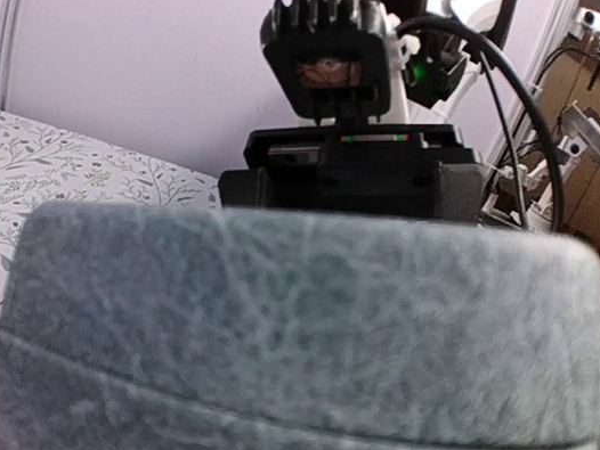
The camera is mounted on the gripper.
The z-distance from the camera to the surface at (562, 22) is 56.6 centimetres.
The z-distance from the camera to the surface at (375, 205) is 17.0 centimetres.
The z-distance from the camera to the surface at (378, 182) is 16.2 centimetres.
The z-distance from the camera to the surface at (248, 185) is 16.1 centimetres.
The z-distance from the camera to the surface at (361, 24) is 9.3 centimetres.
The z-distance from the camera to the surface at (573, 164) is 76.8 centimetres.
